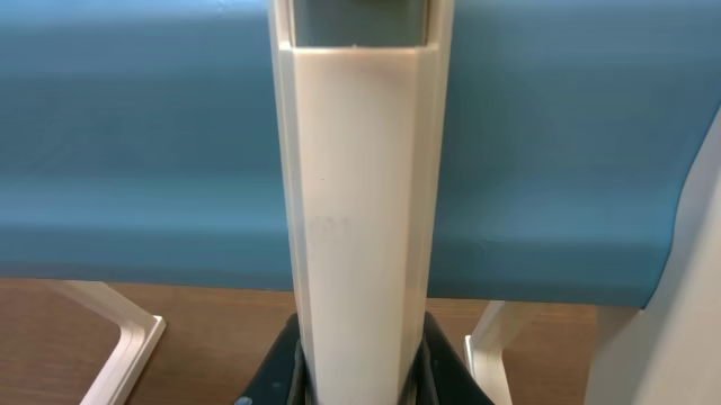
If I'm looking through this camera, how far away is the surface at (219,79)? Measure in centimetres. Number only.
8.0

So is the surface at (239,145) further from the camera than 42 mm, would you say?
yes

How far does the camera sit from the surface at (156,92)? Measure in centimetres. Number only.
8.3

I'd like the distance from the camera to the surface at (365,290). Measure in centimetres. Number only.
6.0

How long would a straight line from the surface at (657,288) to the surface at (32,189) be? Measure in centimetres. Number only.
16.1

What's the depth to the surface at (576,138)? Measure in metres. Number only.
0.078

